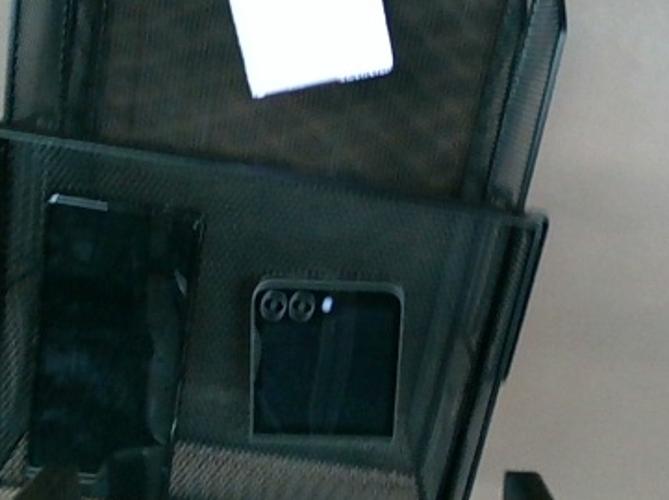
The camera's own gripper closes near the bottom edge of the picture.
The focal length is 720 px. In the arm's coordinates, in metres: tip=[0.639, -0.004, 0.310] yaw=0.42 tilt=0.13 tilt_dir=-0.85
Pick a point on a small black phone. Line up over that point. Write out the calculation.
Small black phone: at (327, 336)
Going straight down, the gripper lands at: (306, 207)
Offset right in the image ≈ 0.010 m
Offset up in the image ≈ -0.033 m
Image right, in the arm's axes = (cos(yaw), sin(yaw)) = (cos(0.42), sin(0.42)) = (0.913, 0.408)
Image up, in the arm's axes = (-sin(yaw), cos(yaw)) = (-0.408, 0.913)
Move = offset right × image right + offset up × image up = 0.010 × (0.913, 0.408) + (-0.033) × (-0.408, 0.913) = (0.023, -0.026) m
Goal = tip + move = (0.639, -0.004) + (0.023, -0.026) = (0.662, -0.030) m
Length of the move = √(0.023² + (-0.026)²) = 0.035 m
Already lined up (within 0.02 m)? 0.035 ≥ 0.02, so no
